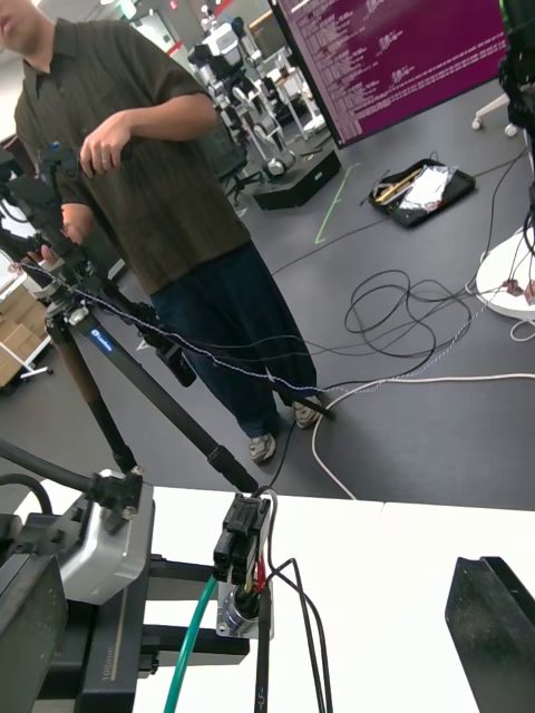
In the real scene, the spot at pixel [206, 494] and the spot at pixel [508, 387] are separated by 115.2 cm, point to point.
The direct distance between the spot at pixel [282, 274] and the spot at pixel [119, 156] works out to 208.6 cm.
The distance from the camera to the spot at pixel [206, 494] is 70.9 cm.
